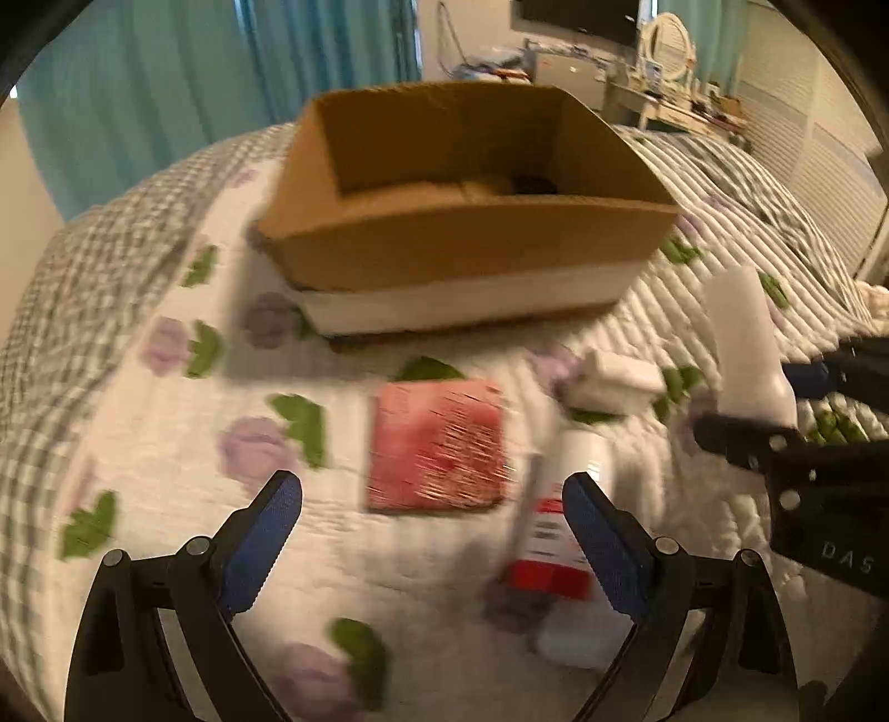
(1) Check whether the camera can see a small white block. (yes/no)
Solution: yes
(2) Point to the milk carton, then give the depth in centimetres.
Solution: I can't tell, because I don't see any milk carton.
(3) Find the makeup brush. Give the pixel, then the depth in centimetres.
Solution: This image doesn't seem to have a makeup brush in it.
